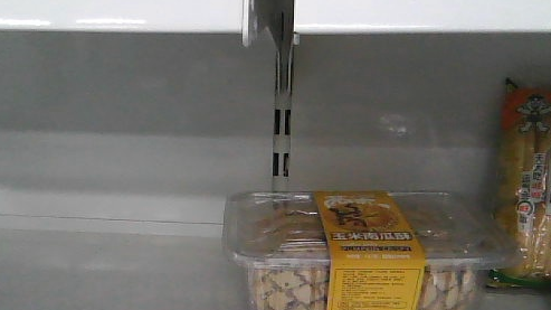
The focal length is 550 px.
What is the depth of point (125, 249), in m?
0.651
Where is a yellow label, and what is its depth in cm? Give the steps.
Position in the image: (362, 262)
Opposite edges: (331, 267), (425, 260)
Size in pixels = √((425 − 331)² + (267 − 260)²) = 94 px
Physical size ≈ 7.2 cm
Depth = focal length × physical size ÷ size in pixels = 550 × 7.2 ÷ 94 = 42.1 cm
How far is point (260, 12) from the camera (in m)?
0.243
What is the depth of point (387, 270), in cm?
42.8
